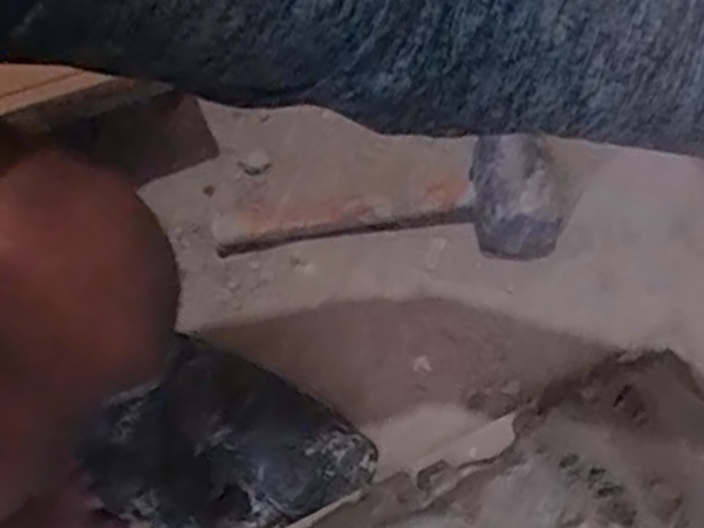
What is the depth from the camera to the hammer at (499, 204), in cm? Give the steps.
Edges: (218, 242), (554, 246)
Actual size across the view ≈ 28.4 cm
Size in pixels = sqrt((554 - 218)^2 + (246 - 242)^2) = 336 px
Focal length ≈ 830 px
Distance = focal length * actual size / size in pixels = 830 * 28.4 / 336 = 70.2 cm
